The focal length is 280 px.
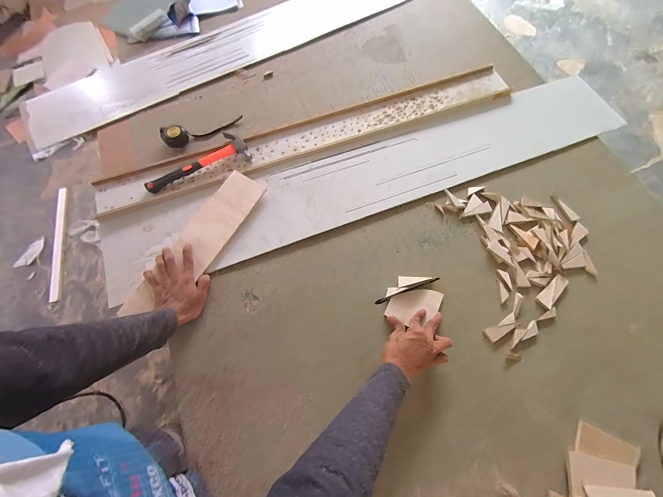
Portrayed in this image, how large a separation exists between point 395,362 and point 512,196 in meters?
0.520

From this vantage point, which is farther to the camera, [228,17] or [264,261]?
[228,17]

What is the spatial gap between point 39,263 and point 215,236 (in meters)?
1.418

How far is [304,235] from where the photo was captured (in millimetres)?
680

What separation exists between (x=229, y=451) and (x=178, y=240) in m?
0.443

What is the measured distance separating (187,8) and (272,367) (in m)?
1.151

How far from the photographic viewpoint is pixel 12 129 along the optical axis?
1.802 metres

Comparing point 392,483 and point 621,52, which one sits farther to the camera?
point 621,52

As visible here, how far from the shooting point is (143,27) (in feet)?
2.993

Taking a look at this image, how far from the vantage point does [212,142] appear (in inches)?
30.19

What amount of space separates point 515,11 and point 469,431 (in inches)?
106.53

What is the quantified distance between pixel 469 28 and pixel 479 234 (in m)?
0.705

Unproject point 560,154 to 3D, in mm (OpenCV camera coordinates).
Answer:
(608, -250, 754)

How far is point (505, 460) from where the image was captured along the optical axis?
20.28 inches

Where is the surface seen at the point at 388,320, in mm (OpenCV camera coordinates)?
(121, 153, 601)

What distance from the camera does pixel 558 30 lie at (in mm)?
1942

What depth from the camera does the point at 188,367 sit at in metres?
0.571

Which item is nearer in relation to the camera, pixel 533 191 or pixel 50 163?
pixel 533 191

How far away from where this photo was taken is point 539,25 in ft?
6.439

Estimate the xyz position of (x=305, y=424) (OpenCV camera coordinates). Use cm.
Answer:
(-5.0, 33.4, 53.9)

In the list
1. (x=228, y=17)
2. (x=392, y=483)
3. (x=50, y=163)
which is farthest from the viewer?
(x=50, y=163)

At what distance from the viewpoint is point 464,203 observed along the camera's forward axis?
2.319 ft

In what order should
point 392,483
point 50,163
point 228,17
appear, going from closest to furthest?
point 392,483 < point 228,17 < point 50,163
